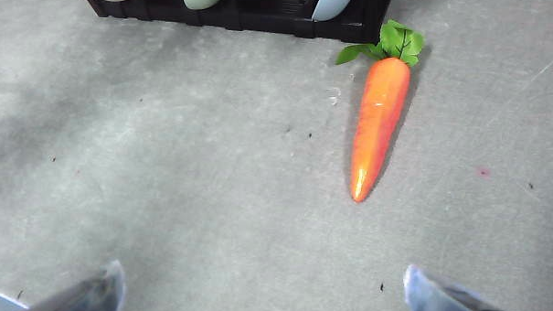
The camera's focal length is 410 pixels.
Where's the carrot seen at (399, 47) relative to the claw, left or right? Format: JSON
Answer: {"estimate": "right"}
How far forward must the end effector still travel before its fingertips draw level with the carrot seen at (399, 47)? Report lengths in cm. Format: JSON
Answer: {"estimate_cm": 30.8}
